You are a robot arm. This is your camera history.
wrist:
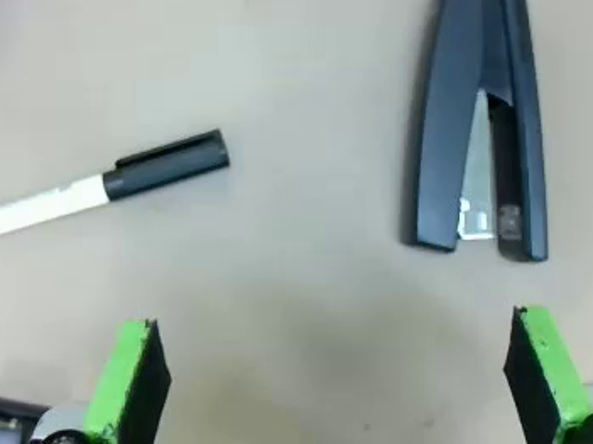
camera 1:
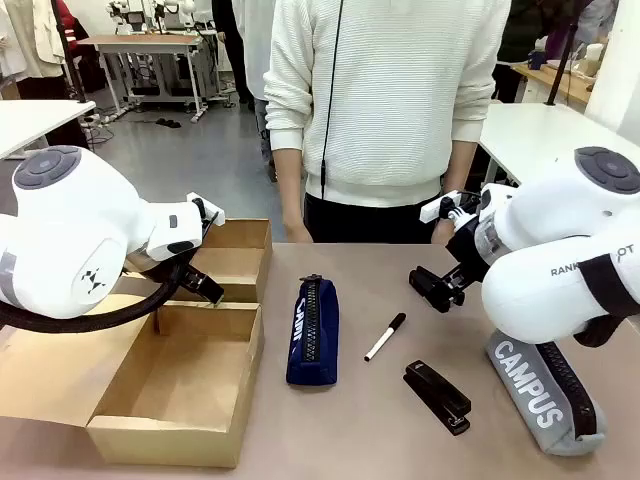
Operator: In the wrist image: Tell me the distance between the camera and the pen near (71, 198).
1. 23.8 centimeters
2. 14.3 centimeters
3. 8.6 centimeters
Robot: 1.
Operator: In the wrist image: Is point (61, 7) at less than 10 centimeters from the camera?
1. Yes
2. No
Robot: 2.
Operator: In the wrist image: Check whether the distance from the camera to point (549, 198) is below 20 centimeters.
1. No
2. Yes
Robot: 1.
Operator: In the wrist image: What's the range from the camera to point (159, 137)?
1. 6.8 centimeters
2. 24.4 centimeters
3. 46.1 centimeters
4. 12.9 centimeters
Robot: 2.
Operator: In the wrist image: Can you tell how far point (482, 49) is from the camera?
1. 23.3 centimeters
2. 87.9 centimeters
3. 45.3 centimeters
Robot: 1.
